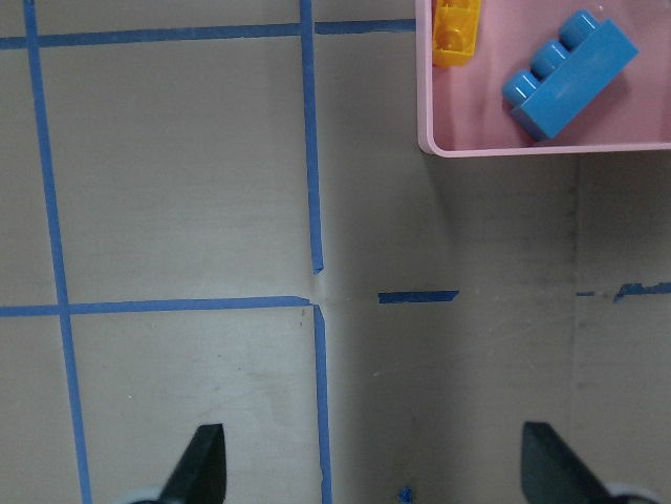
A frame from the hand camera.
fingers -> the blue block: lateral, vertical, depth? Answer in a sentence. 6.7 in right, 7.0 in up and 9.8 in forward to get there.
